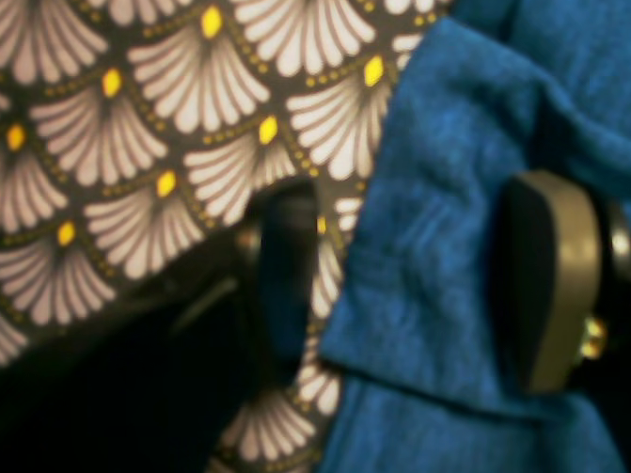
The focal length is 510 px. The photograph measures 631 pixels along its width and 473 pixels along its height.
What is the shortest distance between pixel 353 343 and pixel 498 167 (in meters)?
0.055

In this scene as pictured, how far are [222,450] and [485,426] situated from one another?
0.071 m

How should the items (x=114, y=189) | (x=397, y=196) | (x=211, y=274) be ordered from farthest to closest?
(x=114, y=189)
(x=397, y=196)
(x=211, y=274)

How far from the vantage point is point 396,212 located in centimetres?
11.3

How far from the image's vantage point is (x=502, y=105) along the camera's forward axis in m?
0.097

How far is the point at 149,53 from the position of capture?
12.8 cm

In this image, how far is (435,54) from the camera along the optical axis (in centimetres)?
10.8

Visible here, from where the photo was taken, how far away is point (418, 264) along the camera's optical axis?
106mm

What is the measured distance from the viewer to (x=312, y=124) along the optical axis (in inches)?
4.75

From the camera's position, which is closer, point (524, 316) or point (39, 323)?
point (524, 316)

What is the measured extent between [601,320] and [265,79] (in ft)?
0.289

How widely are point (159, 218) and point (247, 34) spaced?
4.9cm

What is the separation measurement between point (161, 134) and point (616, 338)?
0.356ft

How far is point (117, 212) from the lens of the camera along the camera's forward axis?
5.40 inches

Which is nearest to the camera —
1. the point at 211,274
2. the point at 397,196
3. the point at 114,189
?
the point at 211,274

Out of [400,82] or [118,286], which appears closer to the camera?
[400,82]

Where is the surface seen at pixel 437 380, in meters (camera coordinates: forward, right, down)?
(0.110, 0.027, 0.032)

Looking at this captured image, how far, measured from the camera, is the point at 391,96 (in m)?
0.114

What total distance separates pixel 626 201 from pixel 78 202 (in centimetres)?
12.8

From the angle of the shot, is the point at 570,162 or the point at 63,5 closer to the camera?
the point at 570,162

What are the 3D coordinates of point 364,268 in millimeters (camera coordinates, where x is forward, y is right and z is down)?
(122, 12, 8)

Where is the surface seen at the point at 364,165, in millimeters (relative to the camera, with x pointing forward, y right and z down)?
(120, 12, -17)

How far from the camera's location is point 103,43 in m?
0.130
